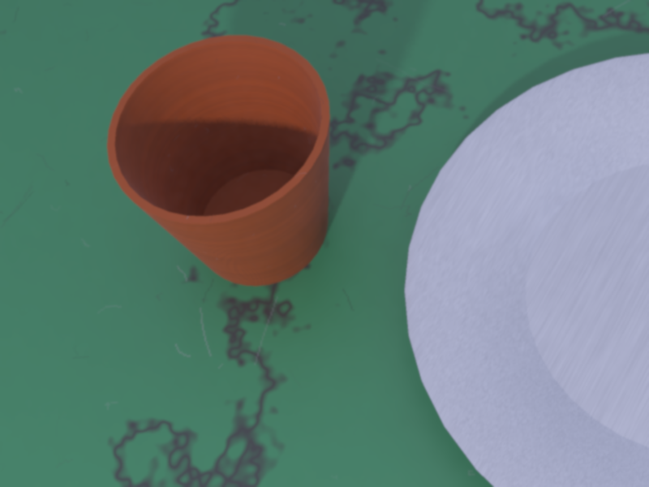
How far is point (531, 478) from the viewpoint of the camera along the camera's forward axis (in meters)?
0.324

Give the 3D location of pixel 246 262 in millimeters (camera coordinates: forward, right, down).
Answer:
(365, -31, 8)

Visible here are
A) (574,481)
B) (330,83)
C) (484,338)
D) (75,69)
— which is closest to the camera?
(574,481)

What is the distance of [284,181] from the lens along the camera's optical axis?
413mm

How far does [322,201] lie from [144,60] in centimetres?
15.5

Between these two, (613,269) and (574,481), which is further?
(613,269)

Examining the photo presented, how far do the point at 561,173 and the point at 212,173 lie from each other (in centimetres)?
15.1

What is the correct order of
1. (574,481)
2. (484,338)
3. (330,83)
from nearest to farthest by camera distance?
(574,481) < (484,338) < (330,83)

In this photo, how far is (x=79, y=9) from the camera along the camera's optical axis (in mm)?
490

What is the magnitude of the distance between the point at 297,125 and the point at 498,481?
16.2 cm

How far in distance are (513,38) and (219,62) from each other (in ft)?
0.489

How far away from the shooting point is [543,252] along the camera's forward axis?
1.236 ft

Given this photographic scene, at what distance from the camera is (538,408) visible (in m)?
0.342

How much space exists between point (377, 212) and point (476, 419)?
0.350 feet

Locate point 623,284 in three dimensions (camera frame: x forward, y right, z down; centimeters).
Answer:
(36.5, 11.8, 1.6)

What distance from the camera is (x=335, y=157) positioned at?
1.378 ft

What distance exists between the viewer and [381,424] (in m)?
0.358

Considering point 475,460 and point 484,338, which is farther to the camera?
point 484,338

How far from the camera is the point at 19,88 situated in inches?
18.53

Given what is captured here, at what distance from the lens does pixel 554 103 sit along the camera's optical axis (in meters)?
0.396

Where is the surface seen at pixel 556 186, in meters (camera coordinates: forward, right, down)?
(0.387, 0.097, -0.024)
